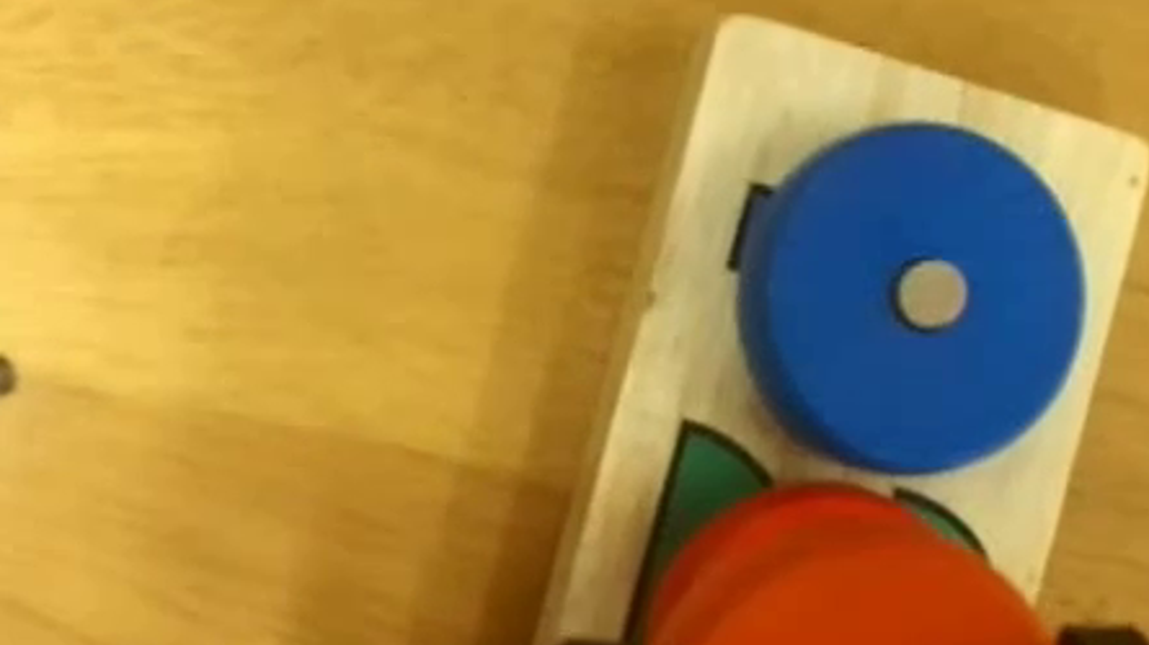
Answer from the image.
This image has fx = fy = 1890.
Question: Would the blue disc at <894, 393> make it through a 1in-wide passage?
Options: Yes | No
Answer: No

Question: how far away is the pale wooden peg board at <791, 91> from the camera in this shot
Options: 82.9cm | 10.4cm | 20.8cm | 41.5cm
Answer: 20.8cm

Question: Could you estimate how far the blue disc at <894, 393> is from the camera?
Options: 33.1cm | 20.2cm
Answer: 20.2cm

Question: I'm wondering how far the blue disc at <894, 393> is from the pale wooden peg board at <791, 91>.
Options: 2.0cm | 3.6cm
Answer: 3.6cm

